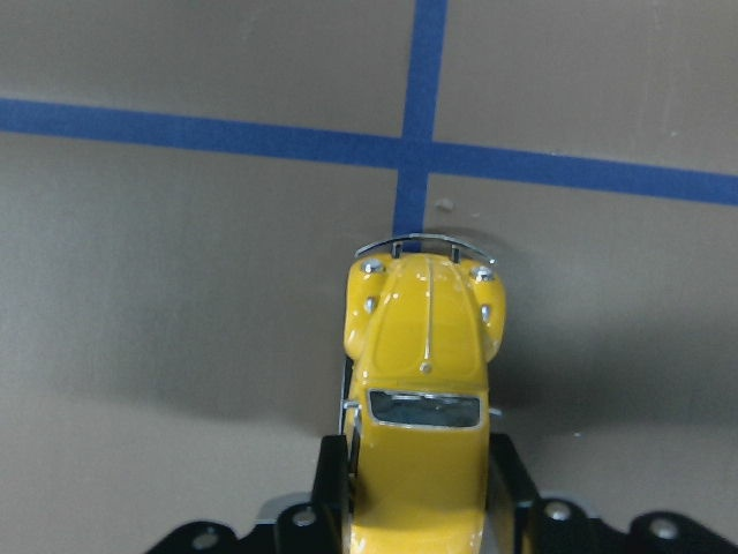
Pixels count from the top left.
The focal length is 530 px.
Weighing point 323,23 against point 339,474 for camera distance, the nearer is point 339,474.
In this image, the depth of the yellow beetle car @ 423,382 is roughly 14.4 centimeters.
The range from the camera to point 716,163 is 17.8 centimeters.
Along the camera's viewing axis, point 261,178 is 17.2 centimeters out.
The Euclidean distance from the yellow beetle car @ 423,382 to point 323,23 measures 11.4 centimeters.
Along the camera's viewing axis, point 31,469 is 18.0 centimeters out.
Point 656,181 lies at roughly 17.8 centimeters from the camera.
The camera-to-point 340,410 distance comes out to 18.0 centimeters.
